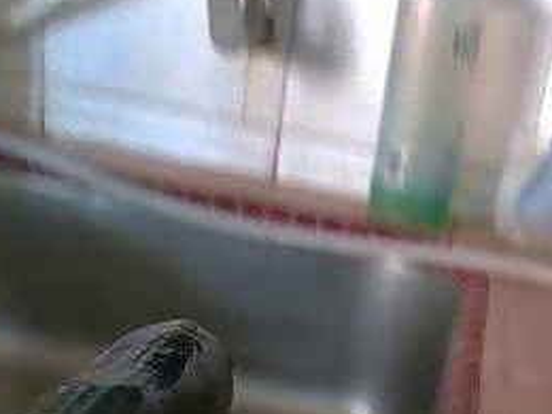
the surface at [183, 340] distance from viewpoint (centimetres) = 8.8
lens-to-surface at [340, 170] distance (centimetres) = 64.9
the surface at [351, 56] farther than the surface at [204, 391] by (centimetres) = 53.8
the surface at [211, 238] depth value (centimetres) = 59.1
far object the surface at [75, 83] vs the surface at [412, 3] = surface at [75, 83]
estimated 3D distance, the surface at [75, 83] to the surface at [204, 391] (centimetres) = 62.6
